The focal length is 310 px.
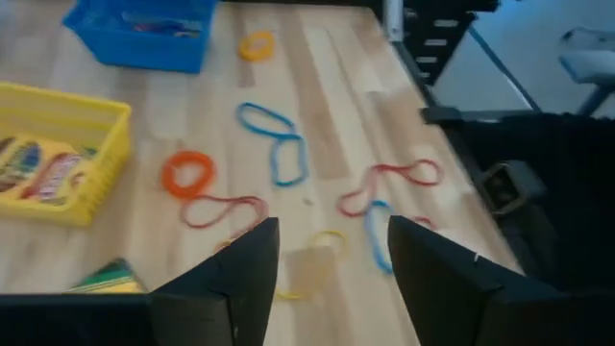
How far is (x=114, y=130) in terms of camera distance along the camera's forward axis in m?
0.27

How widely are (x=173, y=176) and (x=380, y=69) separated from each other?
330mm

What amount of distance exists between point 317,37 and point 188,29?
193mm

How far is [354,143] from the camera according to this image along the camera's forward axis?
374 millimetres

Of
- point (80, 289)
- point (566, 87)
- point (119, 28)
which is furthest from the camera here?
point (566, 87)

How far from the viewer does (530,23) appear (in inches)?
100.78

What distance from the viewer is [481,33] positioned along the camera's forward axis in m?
2.36

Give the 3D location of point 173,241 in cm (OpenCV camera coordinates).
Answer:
(-12.1, 5.8, 27.6)

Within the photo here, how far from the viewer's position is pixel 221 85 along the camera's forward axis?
0.40 m

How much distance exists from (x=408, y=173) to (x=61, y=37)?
1.586ft

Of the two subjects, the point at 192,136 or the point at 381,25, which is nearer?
the point at 192,136

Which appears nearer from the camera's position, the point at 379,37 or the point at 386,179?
the point at 386,179

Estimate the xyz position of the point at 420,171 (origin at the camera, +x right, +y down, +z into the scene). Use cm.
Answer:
(13.0, -0.5, 36.4)

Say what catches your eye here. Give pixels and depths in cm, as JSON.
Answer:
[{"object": "bench", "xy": [327, 86], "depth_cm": 42.7}]

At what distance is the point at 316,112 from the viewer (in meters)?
0.40

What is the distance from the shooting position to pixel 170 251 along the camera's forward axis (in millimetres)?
271

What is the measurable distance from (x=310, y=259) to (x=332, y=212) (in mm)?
55

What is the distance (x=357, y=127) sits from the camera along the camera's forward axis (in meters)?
0.39
